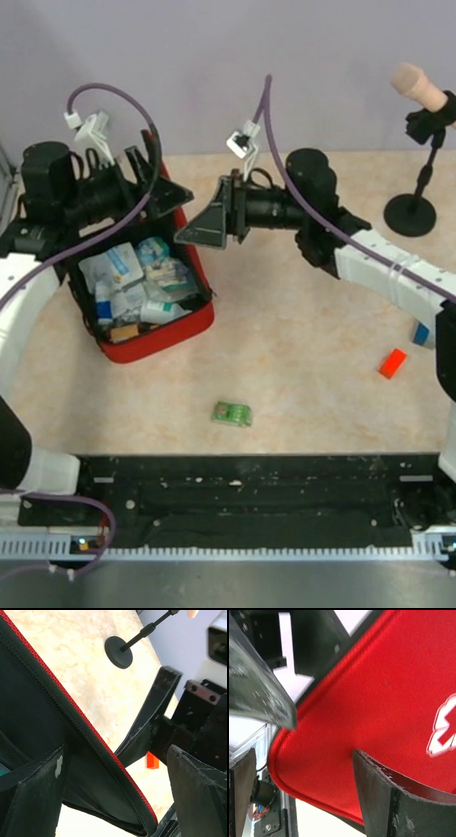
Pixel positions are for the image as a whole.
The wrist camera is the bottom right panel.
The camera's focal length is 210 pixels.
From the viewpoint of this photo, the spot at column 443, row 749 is 18.5 cm away.
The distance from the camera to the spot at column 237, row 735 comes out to 77.3 cm.
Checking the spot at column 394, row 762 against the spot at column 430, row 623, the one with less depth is the spot at column 430, row 623.
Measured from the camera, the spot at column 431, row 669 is 14.3 cm away.
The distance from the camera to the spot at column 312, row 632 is 15.5 cm.
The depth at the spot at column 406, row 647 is 12.9 cm.
